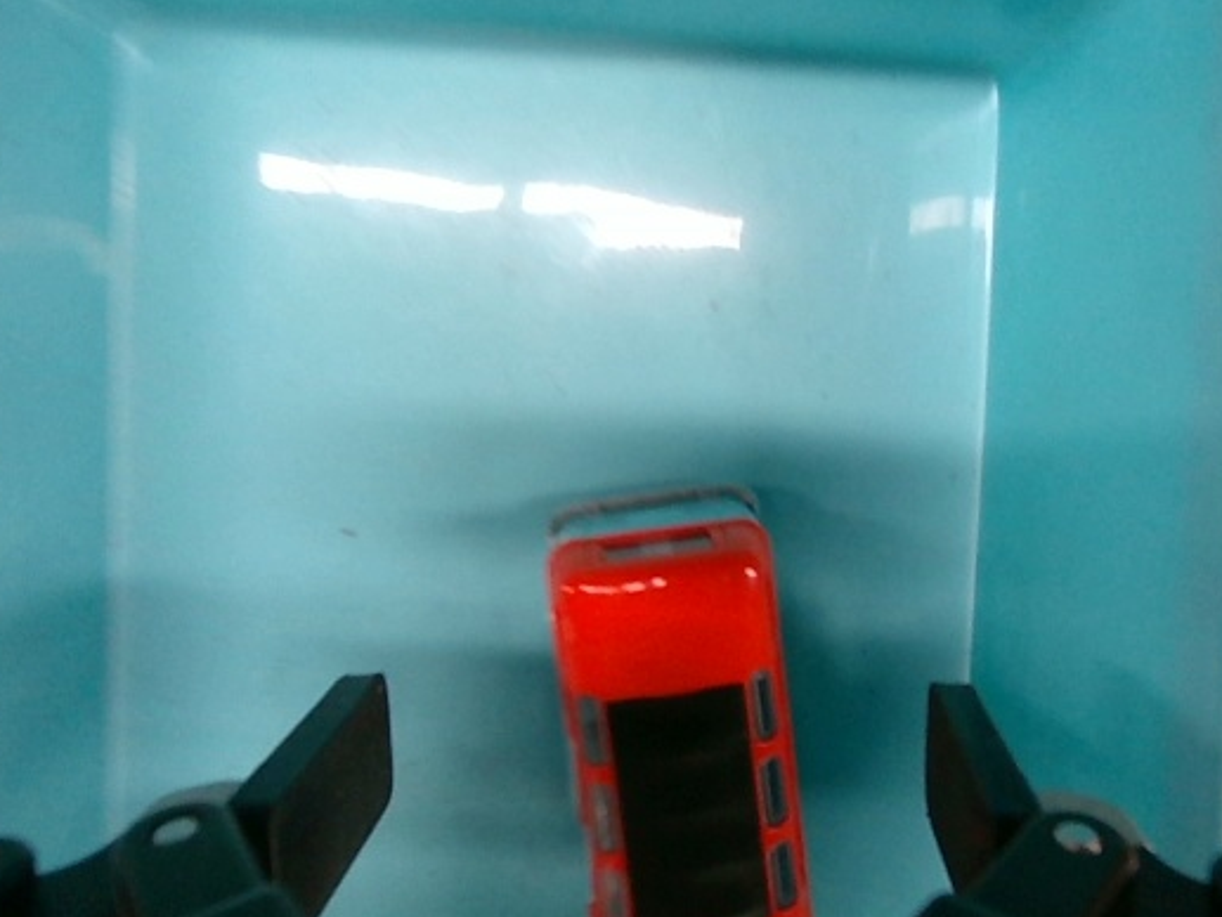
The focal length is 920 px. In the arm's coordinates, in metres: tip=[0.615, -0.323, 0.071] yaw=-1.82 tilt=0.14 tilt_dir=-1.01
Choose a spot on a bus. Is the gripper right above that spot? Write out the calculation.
Bus: pixel (674, 736)
Where the gripper would land: (663, 672)
Offset right in the image ≈ 0.001 m
Offset up in the image ≈ -0.013 m
Image right, in the arm's axes = (cos(yaw), sin(yaw)) = (cos(-1.82), sin(-1.82)) = (-0.247, -0.969)
Image up, in the arm's axes = (-sin(yaw), cos(yaw)) = (0.969, -0.247)
Move = offset right × image right + offset up × image up = 0.001 × (-0.247, -0.969) + (-0.013) × (0.969, -0.247) = (-0.013, 0.002) m
New position = tip + move = (0.615, -0.323) + (-0.013, 0.002) = (0.602, -0.321) m
Length of the move = √((-0.013)² + 0.002²) = 0.013 m
Lined up (within 0.02 m)? 0.013 < 0.02, so yes
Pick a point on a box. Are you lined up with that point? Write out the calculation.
Box: pixel (1123, 369)
Where the gripper would land: (663, 672)
Offset right in the image ≈ 0.087 m
Offset up in the image ≈ 0.058 m
Image right, in the arm's axes = (cos(yaw), sin(yaw)) = (cos(-1.82), sin(-1.82)) = (-0.247, -0.969)
Image up, in the arm's axes = (-sin(yaw), cos(yaw)) = (0.969, -0.247)
Move = offset right × image right + offset up × image up = 0.087 × (-0.247, -0.969) + 0.058 × (0.969, -0.247) = (0.035, -0.099) m
New position = tip + move = (0.615, -0.323) + (0.035, -0.099) = (0.650, -0.422) m
Length of the move = √(0.035² + (-0.099)²) = 0.105 m
Lined up (within 0.02 m)? 0.105 ≥ 0.02, so no
